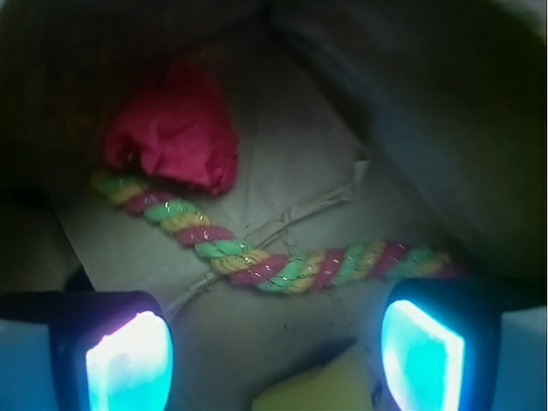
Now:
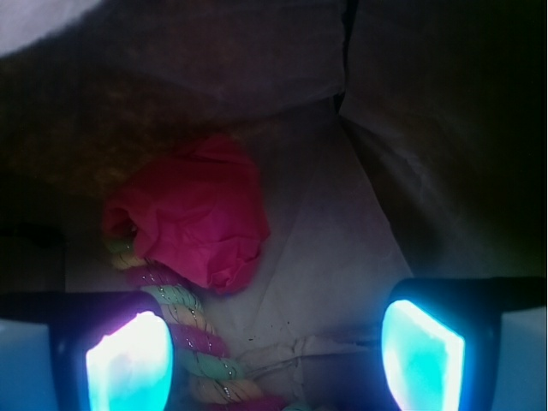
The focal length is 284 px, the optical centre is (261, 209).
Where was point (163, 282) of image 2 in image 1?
[165, 200]
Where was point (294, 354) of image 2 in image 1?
[284, 223]
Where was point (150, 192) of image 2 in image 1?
[144, 114]
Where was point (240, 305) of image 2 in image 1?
[231, 203]
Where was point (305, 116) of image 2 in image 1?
[241, 32]
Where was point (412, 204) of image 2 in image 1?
[343, 88]
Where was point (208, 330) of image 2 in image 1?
[214, 224]
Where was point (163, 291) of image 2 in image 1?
[168, 206]
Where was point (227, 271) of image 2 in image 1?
[220, 170]
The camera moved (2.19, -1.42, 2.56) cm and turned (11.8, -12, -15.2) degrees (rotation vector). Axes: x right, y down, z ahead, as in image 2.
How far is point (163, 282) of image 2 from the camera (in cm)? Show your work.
In image 1: (165, 200)
Lens distortion: small
Without the rotation = (165, 200) rotated by (-11.8, 12, 15.2) degrees = (225, 241)
Disparity in x = 225 - 163 = 62 px
Pixels from centre = 225 - 261 = -36 px
Depth = (focal length · move right - pixels from centre · move ahead) / disparity = (284 · 2.19 - (-36) · 2.56) / 62 = (621.96 - (-92.16)) / 62 = 714.12 / 62 = 11.5 cm
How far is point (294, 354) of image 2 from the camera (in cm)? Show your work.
In image 1: (284, 223)
Lens distortion: small
Without the rotation = (284, 223) rotated by (-11.8, 12, 15.2) degrees = (334, 299)
Disparity in y = 299 - 354 = -55 px
Pixels from centre = 299 - 209 = 90 px
Depth = (focal length · move down - pixels from centre · move ahead) / disparity = (284 · (-1.42) - 90 · 2.56) / (-55) = (-403.28 - 230.4) / (-55) = -633.68 / (-55) = 11.5 cm
